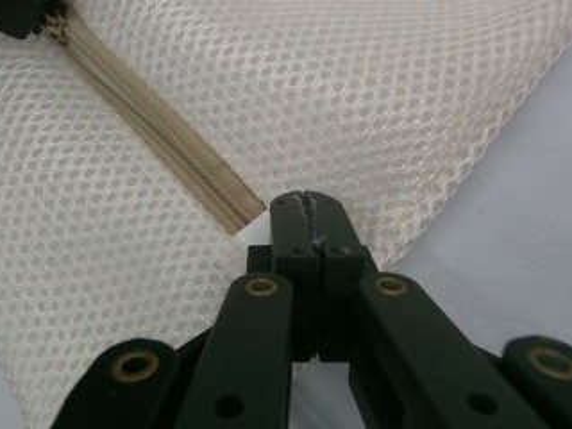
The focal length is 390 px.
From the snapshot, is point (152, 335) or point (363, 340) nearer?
point (363, 340)

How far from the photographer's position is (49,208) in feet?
0.369

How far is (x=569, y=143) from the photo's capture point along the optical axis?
0.386ft

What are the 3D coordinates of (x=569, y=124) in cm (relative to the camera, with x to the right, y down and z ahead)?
(8.7, -2.8, 12.0)

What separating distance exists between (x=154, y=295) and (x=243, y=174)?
41mm

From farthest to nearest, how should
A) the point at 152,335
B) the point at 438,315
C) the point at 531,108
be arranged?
1. the point at 531,108
2. the point at 152,335
3. the point at 438,315

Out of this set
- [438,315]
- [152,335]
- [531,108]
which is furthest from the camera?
[531,108]

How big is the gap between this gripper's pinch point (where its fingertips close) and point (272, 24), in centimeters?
6.6

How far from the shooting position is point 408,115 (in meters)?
0.099

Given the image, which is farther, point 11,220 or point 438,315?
point 11,220

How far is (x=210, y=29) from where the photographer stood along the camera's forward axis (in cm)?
11.8

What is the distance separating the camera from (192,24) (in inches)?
4.64

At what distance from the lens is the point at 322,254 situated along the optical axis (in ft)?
0.252

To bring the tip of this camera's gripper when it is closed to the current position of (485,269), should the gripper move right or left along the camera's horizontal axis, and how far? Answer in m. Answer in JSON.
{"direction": "right", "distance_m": 0.047}

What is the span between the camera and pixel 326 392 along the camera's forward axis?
9.8cm

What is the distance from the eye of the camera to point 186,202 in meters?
0.109

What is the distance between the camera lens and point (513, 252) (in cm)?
10.7

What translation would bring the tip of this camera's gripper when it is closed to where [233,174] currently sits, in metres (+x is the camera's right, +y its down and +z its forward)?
(-0.022, -0.018, 0.000)

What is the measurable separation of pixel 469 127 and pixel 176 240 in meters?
0.082

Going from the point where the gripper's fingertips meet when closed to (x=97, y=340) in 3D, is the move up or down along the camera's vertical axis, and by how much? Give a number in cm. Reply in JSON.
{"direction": "down", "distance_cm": 2.5}

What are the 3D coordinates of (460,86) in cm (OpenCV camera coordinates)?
(4.5, -3.3, 10.0)

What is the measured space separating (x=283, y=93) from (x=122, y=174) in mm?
53

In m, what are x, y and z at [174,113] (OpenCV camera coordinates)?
(-0.036, -0.032, 0.123)

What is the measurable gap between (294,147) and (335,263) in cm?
4.3

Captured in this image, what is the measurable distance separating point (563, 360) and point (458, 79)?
71 mm

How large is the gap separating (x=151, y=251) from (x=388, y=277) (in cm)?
6.3

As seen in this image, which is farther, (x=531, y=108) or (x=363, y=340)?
(x=531, y=108)
